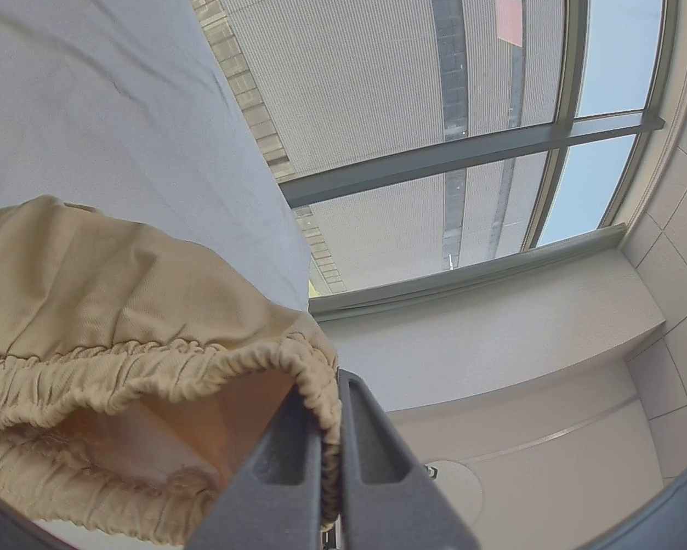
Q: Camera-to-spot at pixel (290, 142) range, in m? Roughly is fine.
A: In camera coordinates, the spot at pixel (290, 142) has a depth of 1.3 meters.
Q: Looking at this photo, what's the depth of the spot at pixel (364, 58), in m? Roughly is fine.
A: From where the picture was taken, the spot at pixel (364, 58) is about 1.0 meters away.
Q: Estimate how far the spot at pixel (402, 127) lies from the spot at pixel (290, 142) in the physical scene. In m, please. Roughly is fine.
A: The vector from the spot at pixel (290, 142) to the spot at pixel (402, 127) has a length of 0.6 meters.
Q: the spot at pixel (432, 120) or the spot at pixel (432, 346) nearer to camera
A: In this photo, of the spot at pixel (432, 120) and the spot at pixel (432, 346), the one closer to the camera is the spot at pixel (432, 120).
